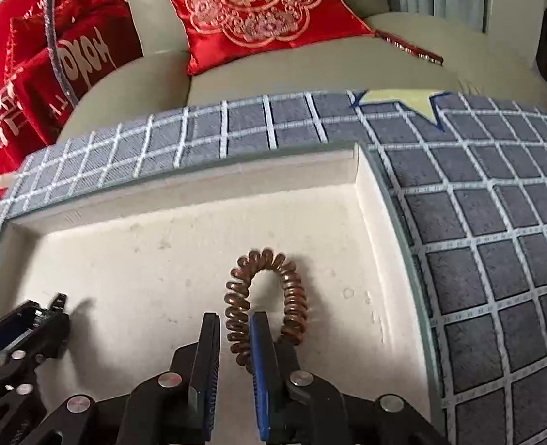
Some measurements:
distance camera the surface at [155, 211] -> about 0.195m
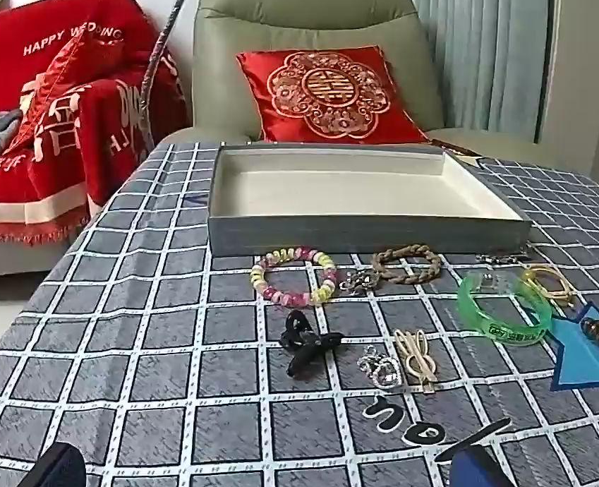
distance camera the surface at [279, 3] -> about 1.216m
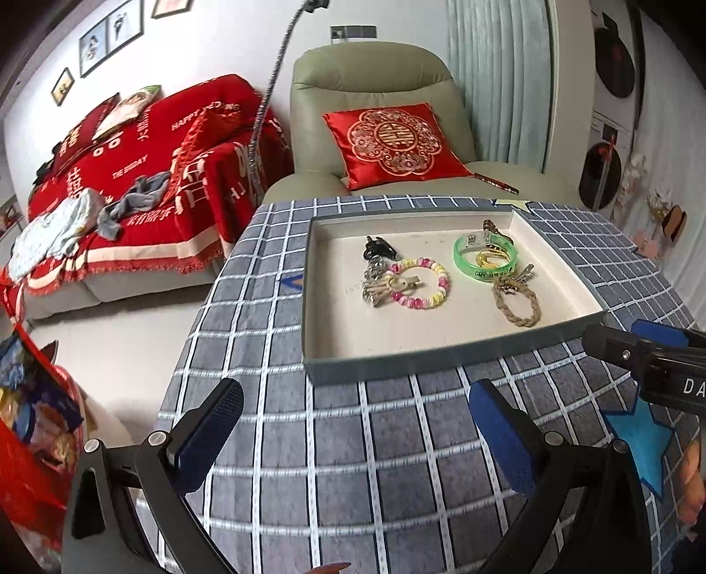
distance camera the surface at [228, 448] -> about 0.162m
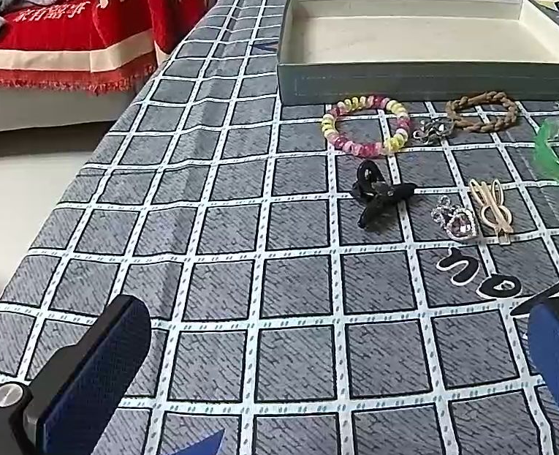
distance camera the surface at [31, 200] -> about 1.182m
